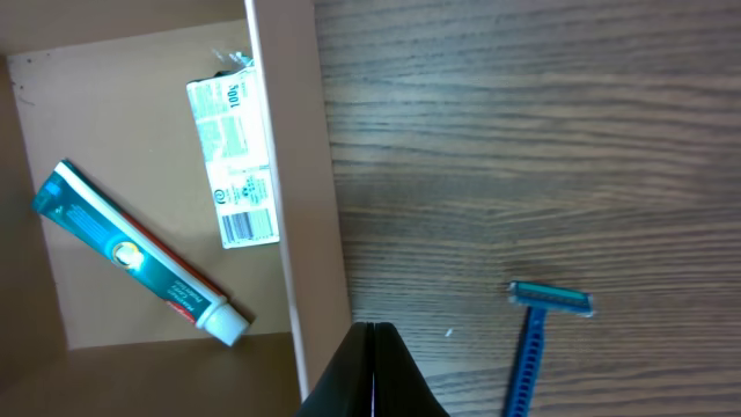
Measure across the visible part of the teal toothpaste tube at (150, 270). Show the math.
True span: about 14.5 cm
Edges: (46, 181), (234, 342)
Span in pixels = sqrt((234 - 46)^2 + (342 - 181)^2) = 248 px
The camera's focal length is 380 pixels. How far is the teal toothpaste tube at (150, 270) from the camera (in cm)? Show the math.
Depth = focal length * true span / span in pixels = 380 * 14.5 / 248 = 22.2 cm
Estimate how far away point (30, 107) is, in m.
0.22
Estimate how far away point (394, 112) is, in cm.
20.8
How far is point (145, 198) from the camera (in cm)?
22.0
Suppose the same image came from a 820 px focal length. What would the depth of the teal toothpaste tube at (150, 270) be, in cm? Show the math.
Depth = focal length * true span / span in pixels = 820 * 14.5 / 248 = 47.9 cm
